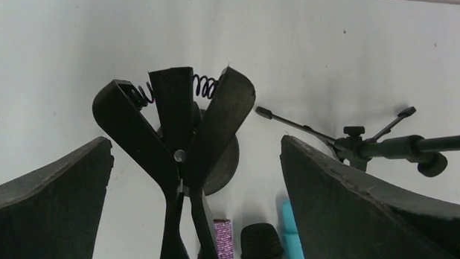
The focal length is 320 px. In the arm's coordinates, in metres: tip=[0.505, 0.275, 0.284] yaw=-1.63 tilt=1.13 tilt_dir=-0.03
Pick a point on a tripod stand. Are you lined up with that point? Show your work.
Tripod stand: at (415, 149)
Spot straight below the gripper: (195, 143)
Error right in the picture ~ 0.167 m
Error up in the picture ~ 0.009 m
Picture right, in the arm's axes = (cos(yaw), sin(yaw)) = (cos(-1.63), sin(-1.63)) = (-0.059, -0.998)
Picture up, in the arm's axes = (-sin(yaw), cos(yaw)) = (0.998, -0.059)
Move = error right * picture right + error up * picture up = 0.167 * (-0.059, -0.998) + 0.009 * (0.998, -0.059) = (-0.001, -0.167) m
Target = tip + move = (0.505, 0.275) + (-0.001, -0.167) = (0.504, 0.108) m
Length of the move = sqrt((-0.001)**2 + (-0.167)**2) = 0.167 m
Lined up (within 0.02 m)? 0.167 >= 0.02, so no
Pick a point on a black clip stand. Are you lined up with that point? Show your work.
Black clip stand: at (176, 157)
Spot straight below the gripper: (195, 143)
Error right in the picture ~ -0.003 m
Error up in the picture ~ -0.010 m
Picture right, in the arm's axes = (cos(yaw), sin(yaw)) = (cos(-1.63), sin(-1.63)) = (-0.059, -0.998)
Picture up, in the arm's axes = (-sin(yaw), cos(yaw)) = (0.998, -0.059)
Move = error right * picture right + error up * picture up = -0.003 * (-0.059, -0.998) + (-0.010) * (0.998, -0.059) = (-0.010, 0.004) m
Target = tip + move = (0.505, 0.275) + (-0.010, 0.004) = (0.495, 0.279) m
Length of the move = sqrt((-0.010)**2 + 0.004**2) = 0.011 m
Lined up (within 0.02 m)? 0.011 < 0.02, so yes
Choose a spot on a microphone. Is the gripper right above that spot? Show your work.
Microphone: at (262, 249)
Spot straight below the gripper: (195, 143)
Error right in the picture ~ 0.062 m
Error up in the picture ~ -0.085 m
Picture right, in the arm's axes = (cos(yaw), sin(yaw)) = (cos(-1.63), sin(-1.63)) = (-0.059, -0.998)
Picture up, in the arm's axes = (-sin(yaw), cos(yaw)) = (0.998, -0.059)
Move = error right * picture right + error up * picture up = 0.062 * (-0.059, -0.998) + (-0.085) * (0.998, -0.059) = (-0.088, -0.057) m
Target = tip + move = (0.505, 0.275) + (-0.088, -0.057) = (0.417, 0.218) m
Length of the move = sqrt((-0.088)**2 + (-0.057)**2) = 0.105 m
Lined up (within 0.02 m)? 0.105 >= 0.02, so no
